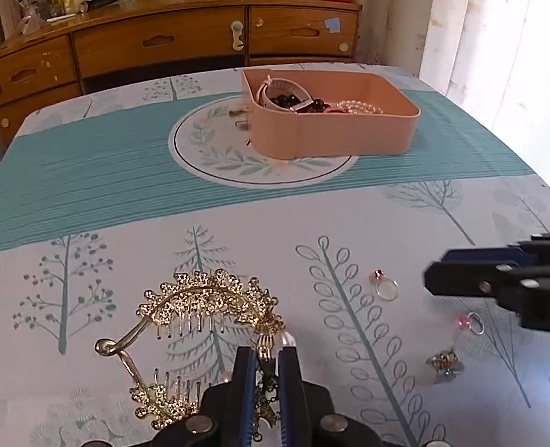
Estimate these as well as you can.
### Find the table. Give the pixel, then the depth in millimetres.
(109, 179), 293 mm

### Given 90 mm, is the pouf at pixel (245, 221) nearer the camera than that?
I can't tell, because I don't see any pouf.

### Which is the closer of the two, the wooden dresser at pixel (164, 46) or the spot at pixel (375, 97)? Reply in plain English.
Of the spot at pixel (375, 97) and the wooden dresser at pixel (164, 46), the one nearer the lens is the spot at pixel (375, 97).

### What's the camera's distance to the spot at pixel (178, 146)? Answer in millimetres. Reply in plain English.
The range from the camera to the spot at pixel (178, 146) is 332 mm.

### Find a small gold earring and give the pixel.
(444, 361)

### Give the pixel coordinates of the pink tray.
(332, 131)

